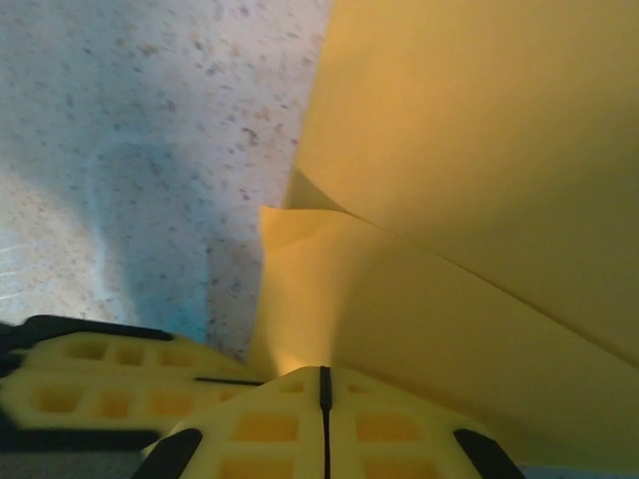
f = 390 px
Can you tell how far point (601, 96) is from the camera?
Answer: Around 2.1 in
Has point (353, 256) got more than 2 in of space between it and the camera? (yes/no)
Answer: Yes
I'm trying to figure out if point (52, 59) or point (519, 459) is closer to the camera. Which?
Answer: Point (519, 459)
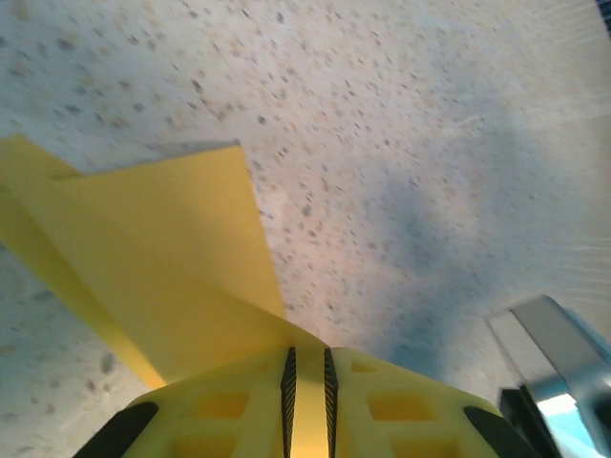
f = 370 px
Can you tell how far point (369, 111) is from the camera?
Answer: Around 6.9 in
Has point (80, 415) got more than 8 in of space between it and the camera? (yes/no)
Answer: No
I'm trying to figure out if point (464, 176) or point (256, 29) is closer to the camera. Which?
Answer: Point (256, 29)
